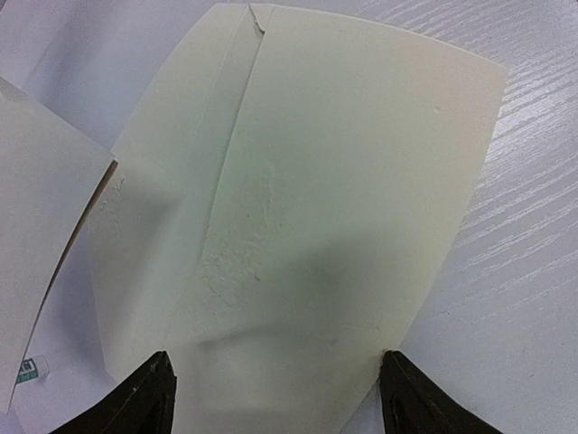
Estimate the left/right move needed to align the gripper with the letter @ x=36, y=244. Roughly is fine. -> 8 centimetres left
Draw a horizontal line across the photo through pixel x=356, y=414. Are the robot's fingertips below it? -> no
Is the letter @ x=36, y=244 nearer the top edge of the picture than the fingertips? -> yes
